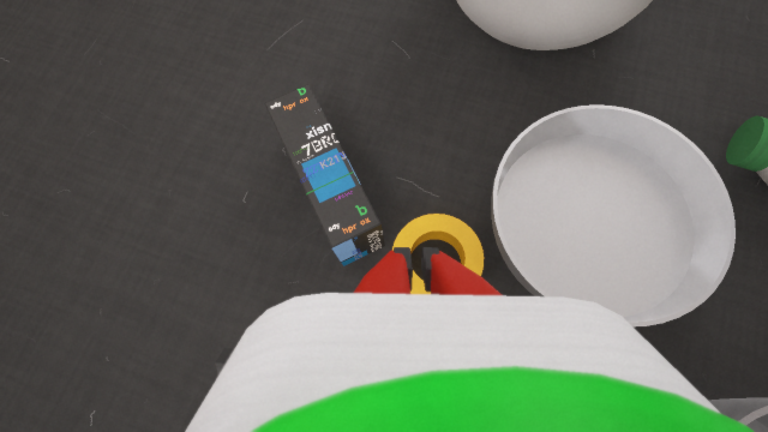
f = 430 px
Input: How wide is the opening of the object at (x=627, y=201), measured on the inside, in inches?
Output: approximately 5.0in
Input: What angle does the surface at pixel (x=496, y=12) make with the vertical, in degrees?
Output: approximately 7 degrees
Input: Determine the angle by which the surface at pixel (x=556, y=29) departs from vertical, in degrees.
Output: approximately 8 degrees
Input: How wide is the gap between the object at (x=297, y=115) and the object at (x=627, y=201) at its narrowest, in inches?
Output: approximately 2.5in
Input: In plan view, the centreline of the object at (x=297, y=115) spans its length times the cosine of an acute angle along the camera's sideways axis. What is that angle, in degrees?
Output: approximately 64 degrees
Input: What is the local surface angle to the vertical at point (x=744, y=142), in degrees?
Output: approximately 0 degrees
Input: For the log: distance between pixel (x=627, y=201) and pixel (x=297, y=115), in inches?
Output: approximately 8.2in
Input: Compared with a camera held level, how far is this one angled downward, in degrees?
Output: approximately 72 degrees
